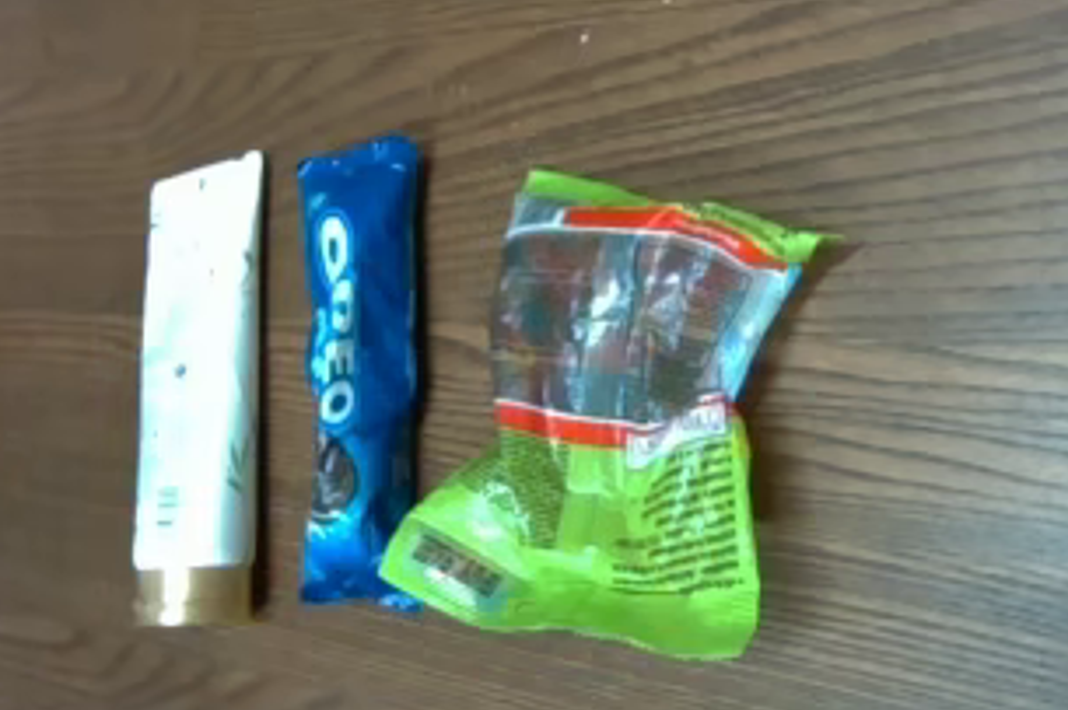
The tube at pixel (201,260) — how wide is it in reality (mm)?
Approximately 53 millimeters
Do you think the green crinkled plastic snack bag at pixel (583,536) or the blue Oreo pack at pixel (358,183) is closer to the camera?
The green crinkled plastic snack bag
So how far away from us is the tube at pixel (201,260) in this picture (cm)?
Approximately 52.0 centimeters
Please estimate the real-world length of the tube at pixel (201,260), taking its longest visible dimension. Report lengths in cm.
Approximately 21.0 centimeters
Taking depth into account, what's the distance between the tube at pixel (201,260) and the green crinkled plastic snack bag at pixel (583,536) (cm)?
Approximately 25.6 centimeters
